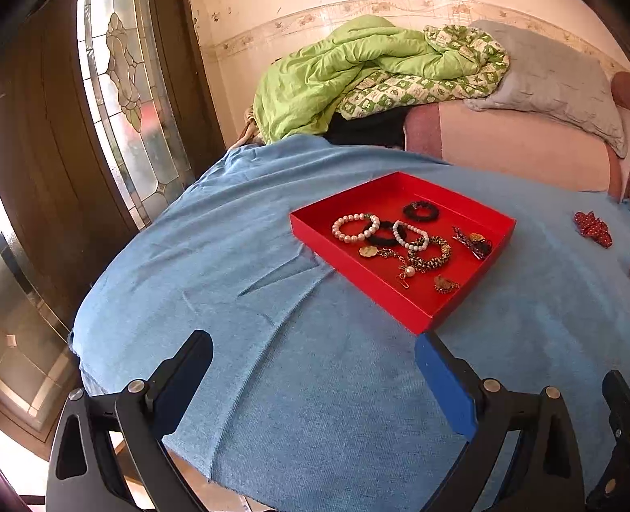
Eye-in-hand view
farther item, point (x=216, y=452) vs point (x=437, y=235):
Point (x=437, y=235).
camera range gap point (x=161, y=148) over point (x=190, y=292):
51 centimeters.
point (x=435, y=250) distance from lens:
29 centimeters.
